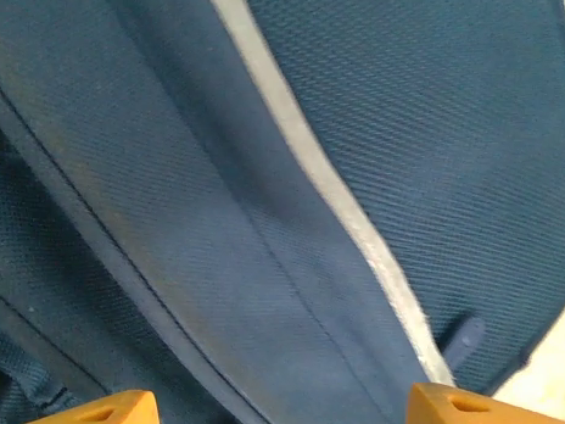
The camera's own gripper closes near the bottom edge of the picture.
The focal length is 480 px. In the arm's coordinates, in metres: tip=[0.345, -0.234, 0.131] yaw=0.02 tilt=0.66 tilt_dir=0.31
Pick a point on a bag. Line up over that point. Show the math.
Bag: at (274, 187)
Where the gripper would land: (205, 345)
Offset right in the picture ≈ 0.020 m
Offset up in the picture ≈ 0.038 m
Picture right, in the arm's axes = (cos(yaw), sin(yaw)) = (cos(0.02), sin(0.02)) = (1.000, 0.020)
Picture up, in the arm's axes = (-sin(yaw), cos(yaw)) = (-0.020, 1.000)
Move = offset right × picture right + offset up × picture up = 0.020 × (1.000, 0.020) + 0.038 × (-0.020, 1.000) = (0.019, 0.038) m
New position = tip + move = (0.345, -0.234) + (0.019, 0.038) = (0.364, -0.196) m
Length of the move = √(0.019² + 0.038²) = 0.042 m
Lined up already (within 0.02 m)? 0.042 ≥ 0.02, so no
